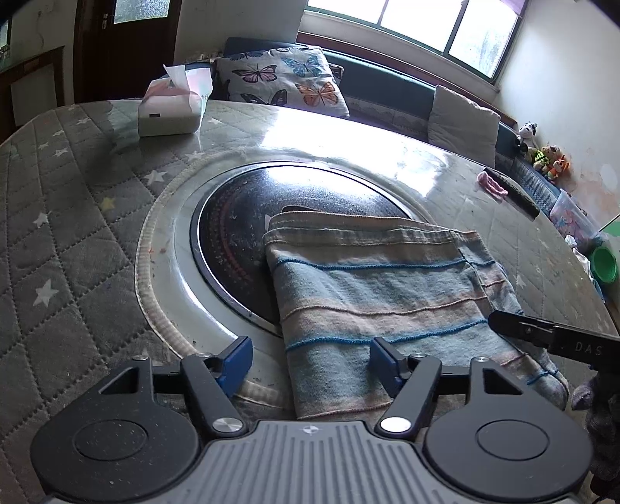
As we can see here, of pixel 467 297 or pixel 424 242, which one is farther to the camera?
pixel 424 242

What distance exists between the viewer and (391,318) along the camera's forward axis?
19.1 cm

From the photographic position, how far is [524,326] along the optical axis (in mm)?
168

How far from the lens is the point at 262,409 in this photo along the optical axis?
5.73 inches

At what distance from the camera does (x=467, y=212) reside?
373mm

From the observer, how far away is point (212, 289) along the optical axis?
0.194 m

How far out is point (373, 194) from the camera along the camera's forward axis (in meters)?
0.331

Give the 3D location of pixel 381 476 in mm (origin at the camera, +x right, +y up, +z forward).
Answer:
(13, -38, 43)

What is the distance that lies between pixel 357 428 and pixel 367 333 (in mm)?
122

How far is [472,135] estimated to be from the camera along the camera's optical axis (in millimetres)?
1611

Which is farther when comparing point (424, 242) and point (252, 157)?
point (252, 157)

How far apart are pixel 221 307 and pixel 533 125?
108.95 inches

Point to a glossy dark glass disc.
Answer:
[248, 217]

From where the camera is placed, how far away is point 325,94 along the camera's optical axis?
1274 millimetres

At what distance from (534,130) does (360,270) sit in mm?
2654

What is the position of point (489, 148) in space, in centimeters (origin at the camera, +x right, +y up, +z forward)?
(127.8, 89.8, 165.7)

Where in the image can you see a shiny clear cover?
[348, 139]

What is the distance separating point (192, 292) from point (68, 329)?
0.095 metres

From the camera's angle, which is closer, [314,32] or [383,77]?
[383,77]
